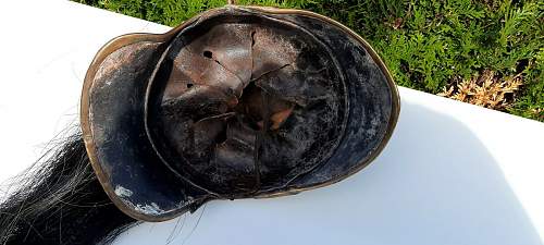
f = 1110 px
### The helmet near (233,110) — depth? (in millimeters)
Approximately 1158 millimeters

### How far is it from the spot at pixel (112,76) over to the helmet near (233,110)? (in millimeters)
Approximately 139 millimeters

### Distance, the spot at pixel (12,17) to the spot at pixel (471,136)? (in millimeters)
Approximately 519 millimeters

